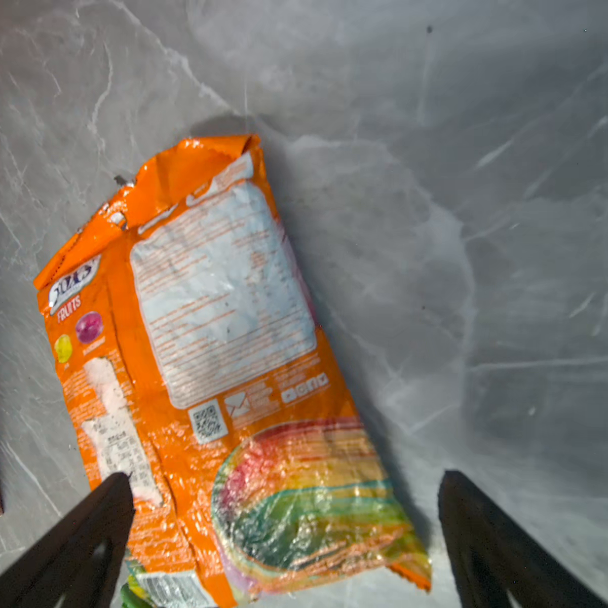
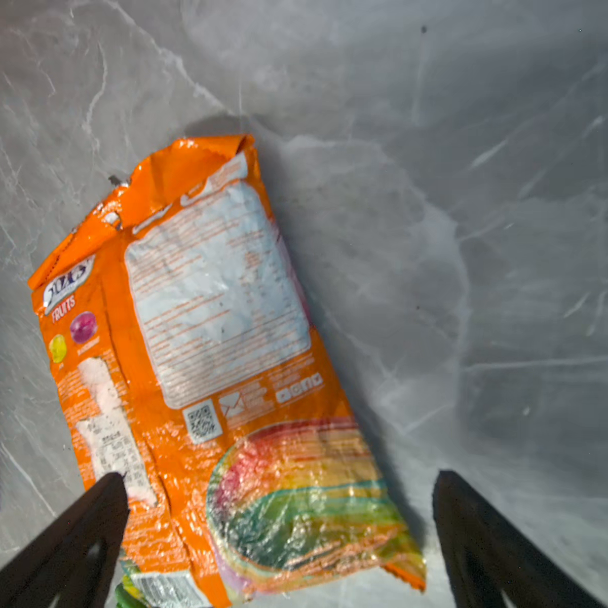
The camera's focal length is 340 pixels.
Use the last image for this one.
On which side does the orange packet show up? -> left
